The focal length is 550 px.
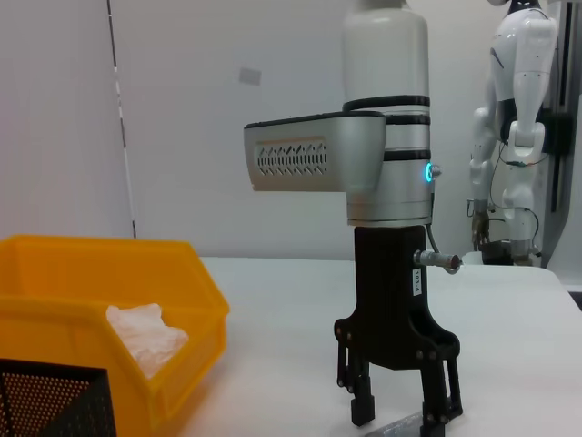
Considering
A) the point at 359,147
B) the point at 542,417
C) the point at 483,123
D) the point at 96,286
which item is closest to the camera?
the point at 359,147

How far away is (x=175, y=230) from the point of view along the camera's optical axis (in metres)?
0.851

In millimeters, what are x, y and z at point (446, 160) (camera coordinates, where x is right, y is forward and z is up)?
(712, 2452, 263)

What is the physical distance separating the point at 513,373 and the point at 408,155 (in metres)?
0.260

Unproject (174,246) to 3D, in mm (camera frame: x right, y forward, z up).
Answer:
(-97, 488, -23)

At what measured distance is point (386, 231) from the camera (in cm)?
34.4

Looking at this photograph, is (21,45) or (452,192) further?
(452,192)

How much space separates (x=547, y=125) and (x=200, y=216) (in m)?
1.466

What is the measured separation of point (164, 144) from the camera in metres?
0.821

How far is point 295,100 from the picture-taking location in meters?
0.770

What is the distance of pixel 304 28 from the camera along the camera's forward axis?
74.4 cm

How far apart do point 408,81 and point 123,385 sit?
0.882ft

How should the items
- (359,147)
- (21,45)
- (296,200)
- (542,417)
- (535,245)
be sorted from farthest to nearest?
1. (535,245)
2. (296,200)
3. (21,45)
4. (542,417)
5. (359,147)

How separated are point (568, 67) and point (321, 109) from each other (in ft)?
4.702

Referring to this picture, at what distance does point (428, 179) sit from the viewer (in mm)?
344

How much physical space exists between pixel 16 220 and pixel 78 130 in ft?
0.539

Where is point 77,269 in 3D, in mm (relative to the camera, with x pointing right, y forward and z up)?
(-191, 516, -45)

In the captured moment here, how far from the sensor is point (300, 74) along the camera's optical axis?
76.0cm

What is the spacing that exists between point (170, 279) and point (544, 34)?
5.406 feet

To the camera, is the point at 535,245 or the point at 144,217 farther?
the point at 535,245

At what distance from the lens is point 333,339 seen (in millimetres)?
559

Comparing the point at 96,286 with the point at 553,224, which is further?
the point at 553,224

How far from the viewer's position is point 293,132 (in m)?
0.333
